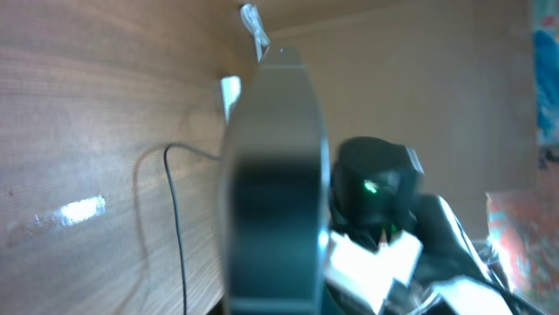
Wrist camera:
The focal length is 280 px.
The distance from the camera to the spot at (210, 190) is 52 cm.
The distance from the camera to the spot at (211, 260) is 50 cm.
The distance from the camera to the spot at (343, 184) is 24 cm.
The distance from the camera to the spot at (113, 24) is 33 cm.
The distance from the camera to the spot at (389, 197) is 24 cm.
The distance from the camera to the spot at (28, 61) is 24 cm.
